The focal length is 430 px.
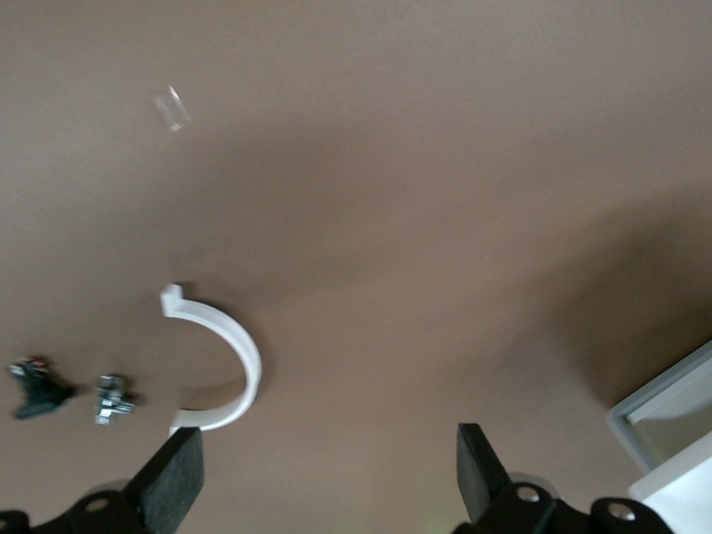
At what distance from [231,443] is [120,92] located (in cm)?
40.0

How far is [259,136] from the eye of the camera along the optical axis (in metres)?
0.369

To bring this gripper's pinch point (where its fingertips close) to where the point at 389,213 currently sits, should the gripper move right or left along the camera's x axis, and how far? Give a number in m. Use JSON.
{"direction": "right", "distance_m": 0.039}

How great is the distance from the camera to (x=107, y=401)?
1.567 ft

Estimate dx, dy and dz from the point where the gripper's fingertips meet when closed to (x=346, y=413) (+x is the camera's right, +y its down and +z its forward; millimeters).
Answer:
(-5, 104, 343)

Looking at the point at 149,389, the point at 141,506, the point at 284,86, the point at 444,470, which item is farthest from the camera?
the point at 444,470

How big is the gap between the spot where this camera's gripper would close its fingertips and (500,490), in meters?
0.071

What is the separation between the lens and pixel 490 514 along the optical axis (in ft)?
0.321

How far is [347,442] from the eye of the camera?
0.528 meters

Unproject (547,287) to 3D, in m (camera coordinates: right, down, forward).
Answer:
(0.191, 0.016, 0.436)

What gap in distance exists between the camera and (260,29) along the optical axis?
33.4 cm

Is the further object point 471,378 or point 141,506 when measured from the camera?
point 471,378

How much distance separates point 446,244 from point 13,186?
1.313 feet

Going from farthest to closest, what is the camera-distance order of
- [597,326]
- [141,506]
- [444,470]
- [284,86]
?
[444,470]
[597,326]
[284,86]
[141,506]

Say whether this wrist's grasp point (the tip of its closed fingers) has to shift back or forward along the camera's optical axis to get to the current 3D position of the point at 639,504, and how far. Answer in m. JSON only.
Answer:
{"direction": "back", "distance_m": 0.067}

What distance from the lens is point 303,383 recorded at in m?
0.487

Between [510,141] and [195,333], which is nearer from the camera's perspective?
[510,141]

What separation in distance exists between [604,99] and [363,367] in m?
0.343

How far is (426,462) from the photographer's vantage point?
0.544 metres

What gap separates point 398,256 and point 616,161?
212 mm

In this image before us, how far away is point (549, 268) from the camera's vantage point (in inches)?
16.79

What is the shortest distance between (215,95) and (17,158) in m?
0.188

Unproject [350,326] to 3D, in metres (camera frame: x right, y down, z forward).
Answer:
(-0.009, 0.057, 0.455)

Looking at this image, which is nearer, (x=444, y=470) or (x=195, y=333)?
(x=195, y=333)

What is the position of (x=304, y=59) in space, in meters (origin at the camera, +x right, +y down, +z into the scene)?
(-0.044, -0.170, 0.344)

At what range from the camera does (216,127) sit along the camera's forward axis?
36.6 centimetres

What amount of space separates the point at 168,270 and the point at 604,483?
601 mm
